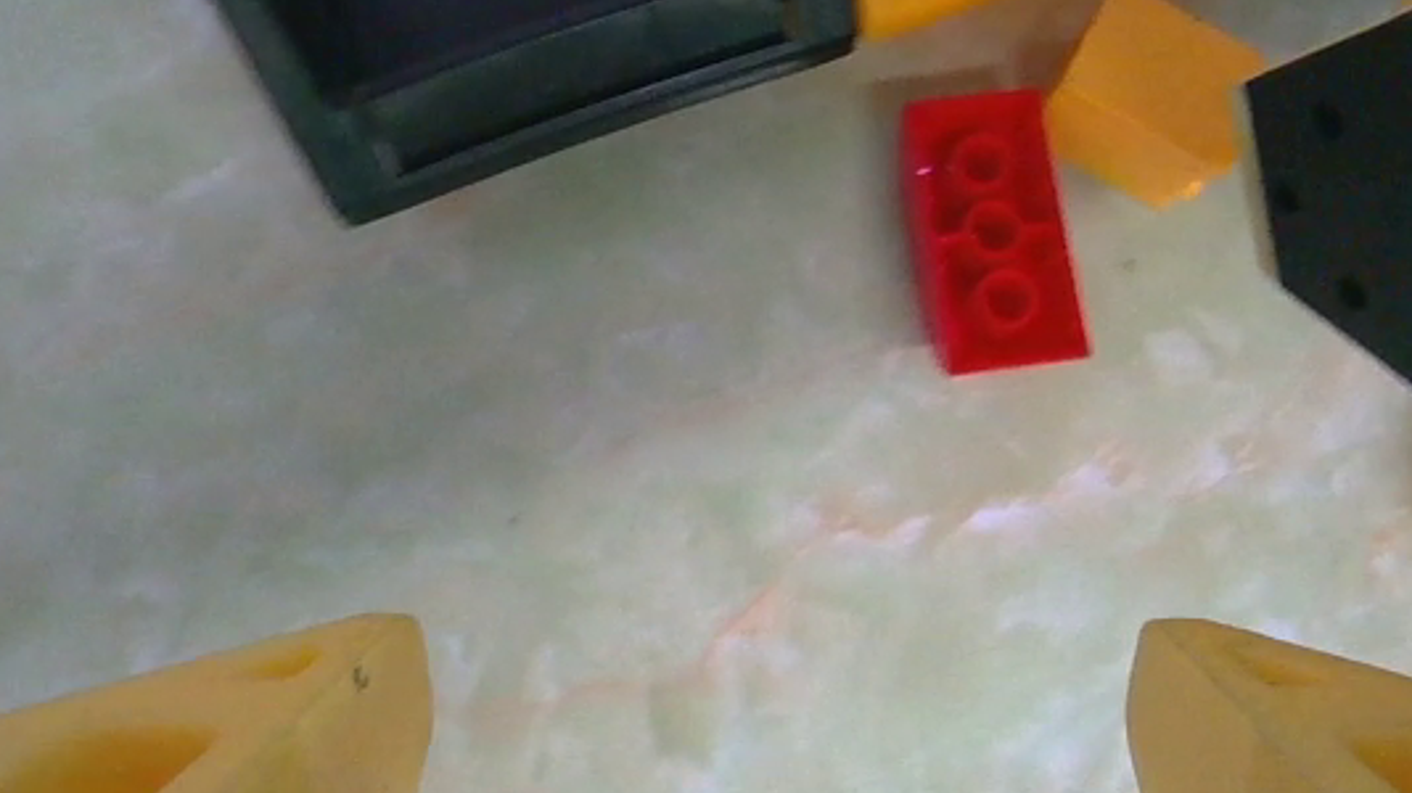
The estimated width of the red brick is 1.4in.
From where the picture was taken, the red brick is about 9.3in away.
The span of the red brick along its longest direction is 2.5in.
